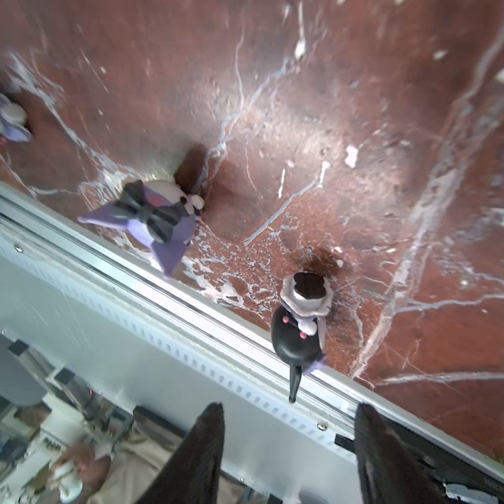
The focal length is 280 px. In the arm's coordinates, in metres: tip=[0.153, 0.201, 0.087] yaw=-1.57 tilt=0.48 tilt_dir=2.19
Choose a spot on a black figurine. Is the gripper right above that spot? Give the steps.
Black figurine: at (298, 336)
Where the gripper would land: (341, 255)
Error right in the image ≈ -0.011 m
Error up in the image ≈ -0.032 m
Image right, in the arm's axes = (cos(yaw), sin(yaw)) = (cos(-1.57), sin(-1.57)) = (0.001, -1.000)
Image up, in the arm's axes = (-sin(yaw), cos(yaw)) = (1.000, 0.001)
Move = error right * image right + error up * image up = -0.011 * (0.001, -1.000) + (-0.032) * (1.000, 0.001) = (-0.032, 0.011) m
Target = tip + move = (0.153, 0.201) + (-0.032, 0.011) = (0.121, 0.212) m
Distance to move = sqrt((-0.032)^2 + 0.011^2) = 0.034 m
Lined up (within 0.02 m)? 0.034 >= 0.02, so no
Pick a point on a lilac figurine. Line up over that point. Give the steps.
Lilac figurine: at (154, 219)
Where the gripper would land: (341, 255)
Error right in the image ≈ -0.081 m
Error up in the image ≈ 0.024 m
Image right, in the arm's axes = (cos(yaw), sin(yaw)) = (cos(-1.57), sin(-1.57)) = (0.001, -1.000)
Image up, in the arm's axes = (-sin(yaw), cos(yaw)) = (1.000, 0.001)
Move = error right * image right + error up * image up = -0.081 * (0.001, -1.000) + 0.024 * (1.000, 0.001) = (0.024, 0.081) m
Target = tip + move = (0.153, 0.201) + (0.024, 0.081) = (0.177, 0.282) m
Distance to move = sqrt(0.024^2 + 0.081^2) = 0.084 m
Already lined up (within 0.02 m)? 0.084 >= 0.02, so no
